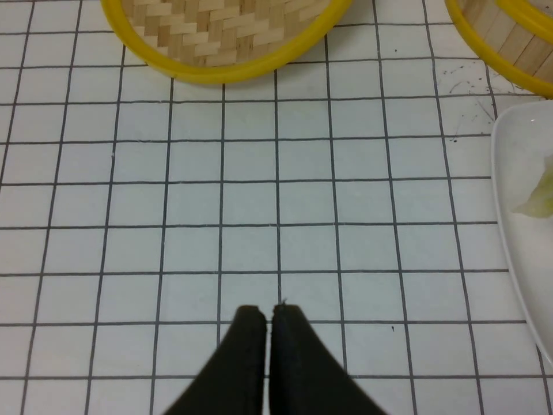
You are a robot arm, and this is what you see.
Pixel [498, 278] — depth?

Depth: 40.8 cm.

From this vantage point, how far off is pixel [373, 197]?

I'd say 43.3 cm.

Is pixel [529, 381] further back in the scene than pixel [390, 173]? Write 1 for yes and 0 for no.

0

Give me the direct distance from pixel [117, 377] to pixel [498, 278].

It comes to 29.8 cm.

camera distance: pixel [117, 377] less than pixel [337, 150]? Write 1 for yes and 0 for no.

1

